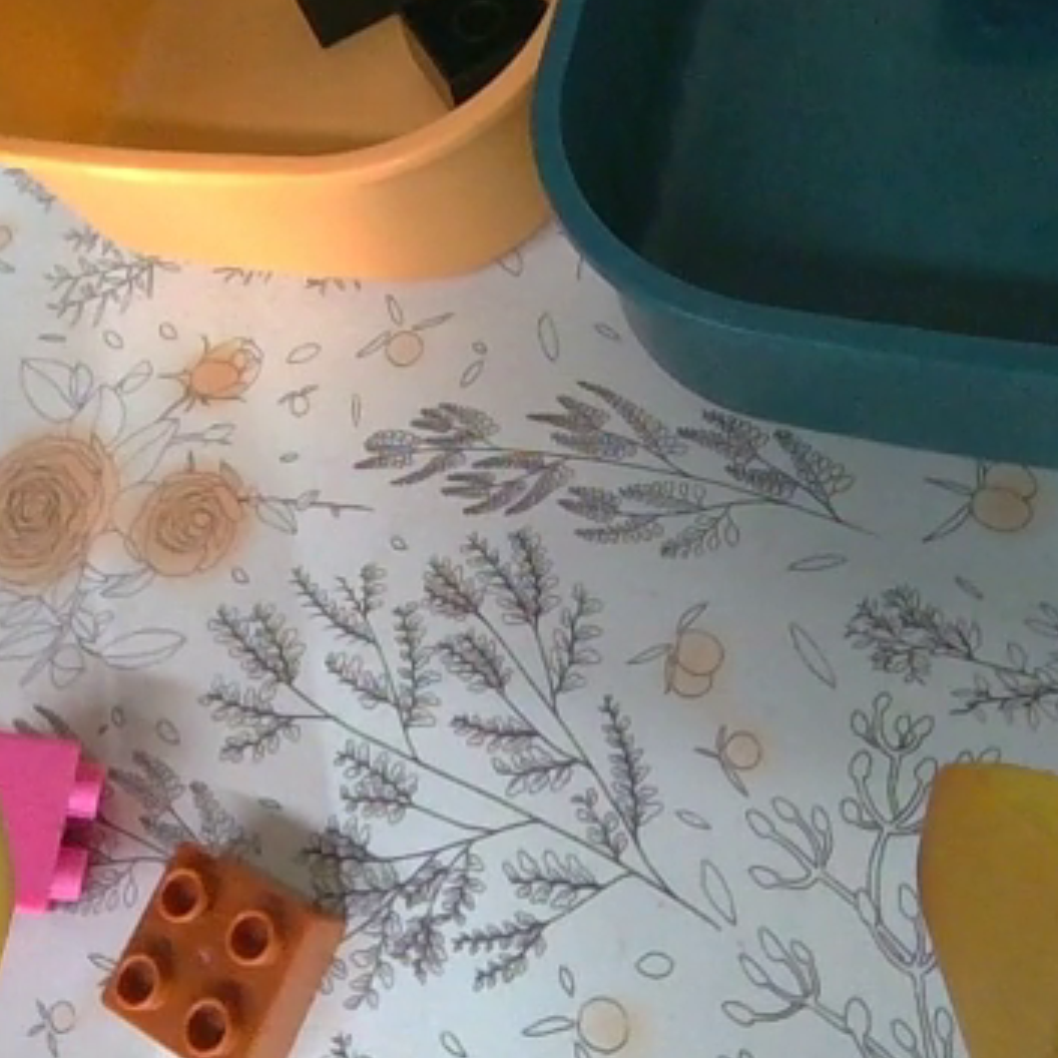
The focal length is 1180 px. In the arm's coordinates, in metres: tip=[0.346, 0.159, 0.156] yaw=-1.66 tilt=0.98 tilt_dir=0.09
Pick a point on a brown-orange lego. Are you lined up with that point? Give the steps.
Brown-orange lego: at (217, 966)
Spot straight below the gripper: (660, 948)
Gap right in the picture ~ -0.078 m
Gap up in the picture ~ -0.002 m
Picture right, in the arm's axes = (cos(yaw), sin(yaw)) = (cos(-1.66), sin(-1.66)) = (-0.089, -0.996)
Picture up, in the arm's axes = (-sin(yaw), cos(yaw)) = (0.996, -0.089)
Move = gap right * picture right + gap up * picture up = -0.078 * (-0.089, -0.996) + (-0.002) * (0.996, -0.089) = (0.005, 0.078) m
New position = tip + move = (0.346, 0.159) + (0.005, 0.078) = (0.351, 0.237) m
Distance to move = sqrt(0.005**2 + 0.078**2) = 0.078 m
Lined up (within 0.02 m)? 0.078 >= 0.02, so no
